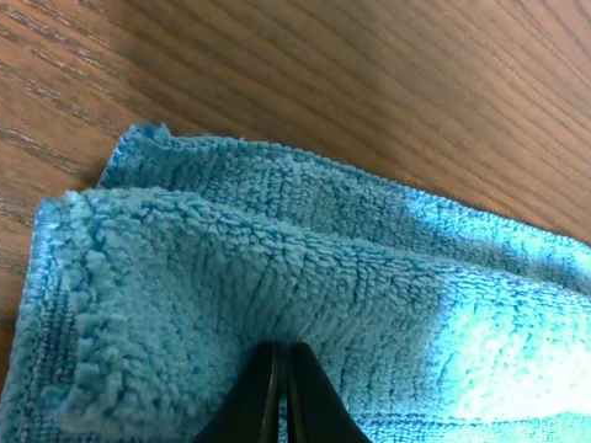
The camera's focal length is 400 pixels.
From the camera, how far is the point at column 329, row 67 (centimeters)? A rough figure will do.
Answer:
about 11 centimetres
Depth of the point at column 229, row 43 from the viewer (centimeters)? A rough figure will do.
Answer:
about 10 centimetres
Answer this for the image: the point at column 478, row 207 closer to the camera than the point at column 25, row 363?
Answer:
no
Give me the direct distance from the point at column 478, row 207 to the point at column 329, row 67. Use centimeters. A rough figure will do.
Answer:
about 7 centimetres
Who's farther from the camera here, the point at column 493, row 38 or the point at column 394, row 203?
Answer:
the point at column 493, row 38
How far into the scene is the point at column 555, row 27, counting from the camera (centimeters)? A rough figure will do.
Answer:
about 17 centimetres
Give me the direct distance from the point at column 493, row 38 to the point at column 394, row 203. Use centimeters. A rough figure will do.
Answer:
about 8 centimetres
